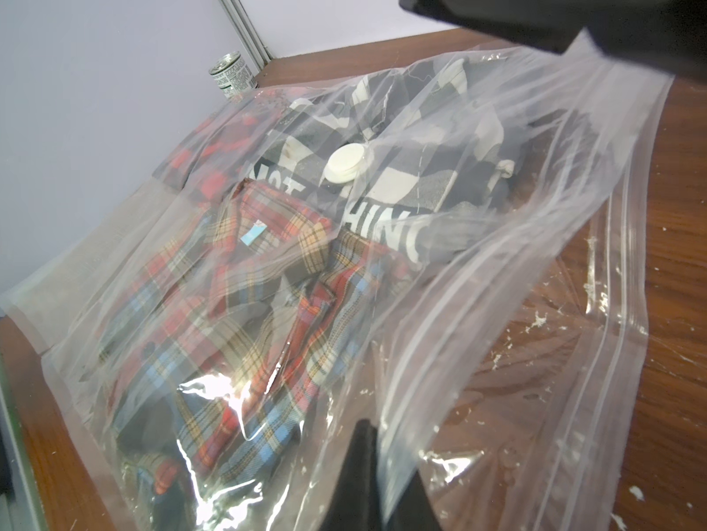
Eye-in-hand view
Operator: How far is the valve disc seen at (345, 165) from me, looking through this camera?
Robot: 29 cm
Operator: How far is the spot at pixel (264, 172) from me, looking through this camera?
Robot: 36 cm
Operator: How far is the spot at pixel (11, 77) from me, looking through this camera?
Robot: 47 cm
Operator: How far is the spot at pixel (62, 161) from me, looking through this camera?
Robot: 53 cm
